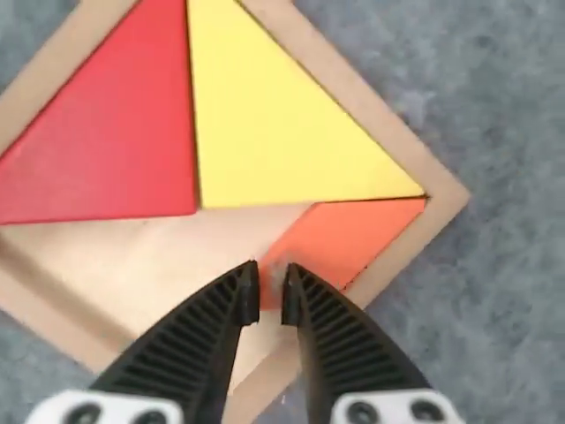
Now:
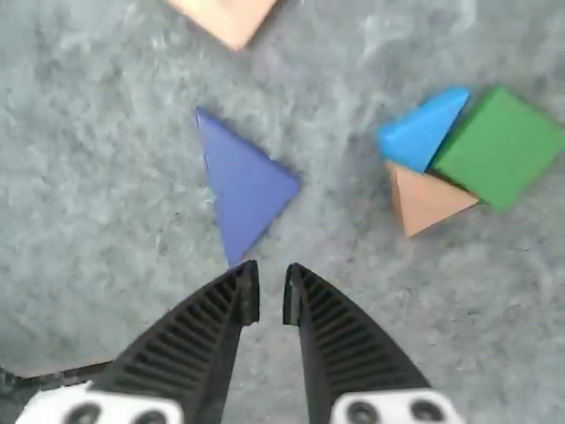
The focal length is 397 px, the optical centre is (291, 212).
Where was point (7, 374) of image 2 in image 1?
out of view
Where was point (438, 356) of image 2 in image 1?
out of view
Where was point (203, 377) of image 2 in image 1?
on the gripper
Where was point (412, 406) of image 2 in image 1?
on the gripper
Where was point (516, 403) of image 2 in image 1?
out of view
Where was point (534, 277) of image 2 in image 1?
out of view
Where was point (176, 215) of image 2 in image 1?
out of view
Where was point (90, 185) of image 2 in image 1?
out of view
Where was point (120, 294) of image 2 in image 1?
out of view
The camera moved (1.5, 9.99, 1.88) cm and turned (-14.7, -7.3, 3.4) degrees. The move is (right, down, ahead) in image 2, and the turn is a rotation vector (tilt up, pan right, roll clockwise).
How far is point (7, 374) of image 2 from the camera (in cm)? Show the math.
Same point in image 1: out of view, so can't triangulate
Estimated depth ~ 20.6 cm
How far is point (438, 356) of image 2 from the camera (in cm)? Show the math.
Same point in image 1: out of view, so can't triangulate
Estimated depth ~ 20.1 cm
